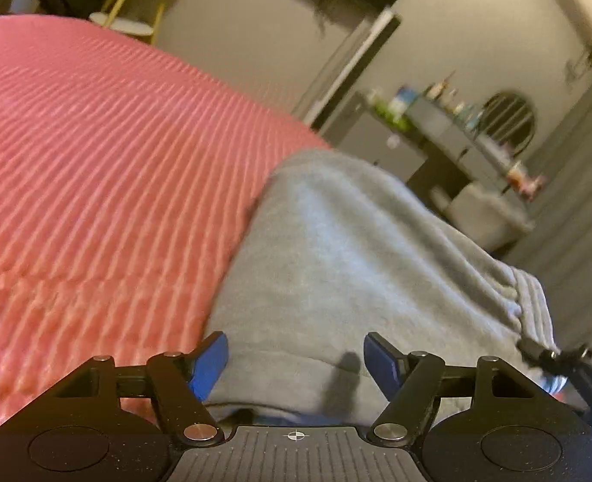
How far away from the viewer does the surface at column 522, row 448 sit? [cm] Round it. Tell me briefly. 4 cm, roughly.
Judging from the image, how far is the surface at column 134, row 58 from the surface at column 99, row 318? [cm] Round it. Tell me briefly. About 45 cm apart.
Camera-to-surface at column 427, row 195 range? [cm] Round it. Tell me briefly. Approximately 166 cm.
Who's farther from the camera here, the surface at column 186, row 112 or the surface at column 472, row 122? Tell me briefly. The surface at column 472, row 122, by depth.
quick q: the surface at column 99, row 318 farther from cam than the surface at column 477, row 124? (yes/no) no
